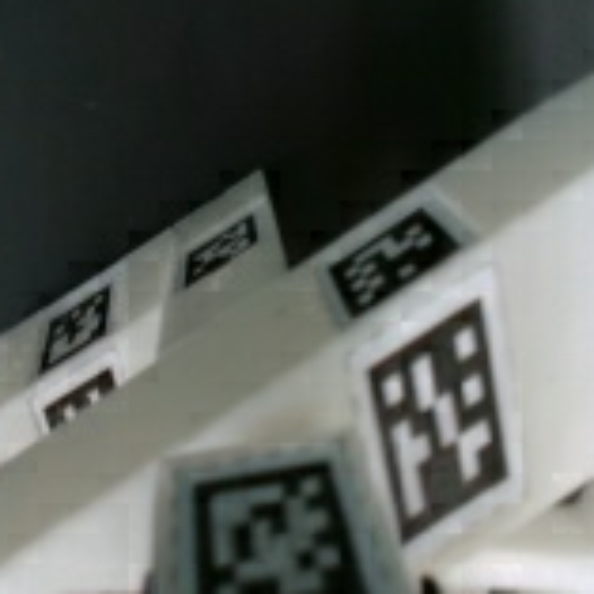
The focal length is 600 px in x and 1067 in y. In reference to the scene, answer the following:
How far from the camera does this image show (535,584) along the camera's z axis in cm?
11.8

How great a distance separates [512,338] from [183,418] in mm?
54

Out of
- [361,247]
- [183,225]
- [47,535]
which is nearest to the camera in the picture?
[47,535]

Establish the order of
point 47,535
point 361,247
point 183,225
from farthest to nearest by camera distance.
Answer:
point 183,225, point 361,247, point 47,535

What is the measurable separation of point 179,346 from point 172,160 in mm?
77

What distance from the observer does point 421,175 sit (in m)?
0.197

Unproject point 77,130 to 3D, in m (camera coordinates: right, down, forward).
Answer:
(-0.068, -0.029, 0.182)

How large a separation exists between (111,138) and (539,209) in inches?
5.14

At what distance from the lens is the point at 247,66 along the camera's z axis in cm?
18.5

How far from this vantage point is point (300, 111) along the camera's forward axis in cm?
18.9

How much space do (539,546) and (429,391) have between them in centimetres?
3.7

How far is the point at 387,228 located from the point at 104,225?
4.16 inches

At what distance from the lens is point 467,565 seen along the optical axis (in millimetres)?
111

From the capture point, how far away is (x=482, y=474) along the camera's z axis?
103 millimetres

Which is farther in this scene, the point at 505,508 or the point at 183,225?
the point at 183,225

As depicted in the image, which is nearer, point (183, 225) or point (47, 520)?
point (47, 520)

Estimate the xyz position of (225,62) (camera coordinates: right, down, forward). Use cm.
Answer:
(-2.2, -4.1, 18.4)

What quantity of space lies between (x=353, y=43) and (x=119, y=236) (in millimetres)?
82

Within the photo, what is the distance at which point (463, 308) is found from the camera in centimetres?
9.8

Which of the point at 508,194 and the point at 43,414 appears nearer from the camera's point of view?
the point at 508,194

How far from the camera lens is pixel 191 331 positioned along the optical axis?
0.128 m

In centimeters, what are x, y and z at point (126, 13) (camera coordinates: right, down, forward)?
(-5.1, -4.8, 17.9)

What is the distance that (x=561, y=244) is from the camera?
0.323 ft
